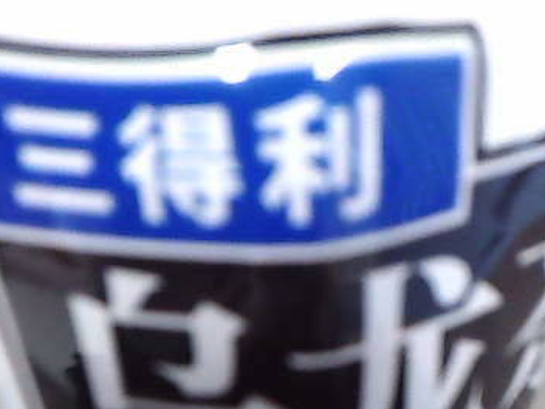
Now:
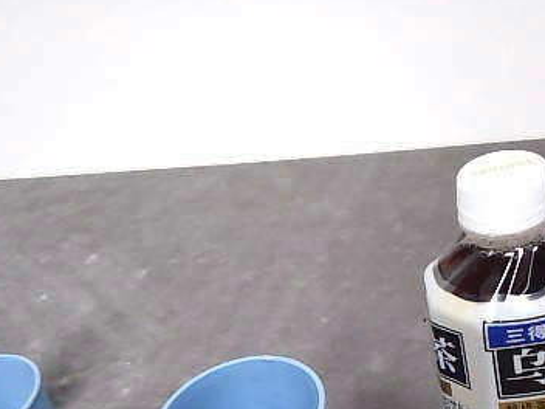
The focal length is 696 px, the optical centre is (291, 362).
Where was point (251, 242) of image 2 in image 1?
hidden
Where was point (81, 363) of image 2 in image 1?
out of view
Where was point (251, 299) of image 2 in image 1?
hidden
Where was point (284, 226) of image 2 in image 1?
hidden
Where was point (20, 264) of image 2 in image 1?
out of view
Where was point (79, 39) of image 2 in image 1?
out of view
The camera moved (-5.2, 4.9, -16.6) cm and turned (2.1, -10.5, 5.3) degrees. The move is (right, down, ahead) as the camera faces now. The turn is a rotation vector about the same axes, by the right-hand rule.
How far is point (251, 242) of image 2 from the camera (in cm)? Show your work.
In image 1: hidden, so can't triangulate
Depth ≈ 65.9 cm
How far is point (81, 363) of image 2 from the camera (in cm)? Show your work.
In image 1: out of view, so can't triangulate
Depth ≈ 57.4 cm
